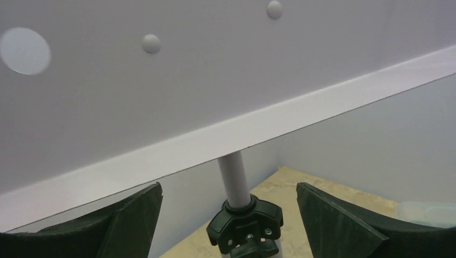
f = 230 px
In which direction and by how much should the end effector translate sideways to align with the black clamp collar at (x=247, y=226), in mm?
14 to the right
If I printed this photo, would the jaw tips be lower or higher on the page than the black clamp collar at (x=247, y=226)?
higher
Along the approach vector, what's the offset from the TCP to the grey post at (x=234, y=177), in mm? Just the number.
17
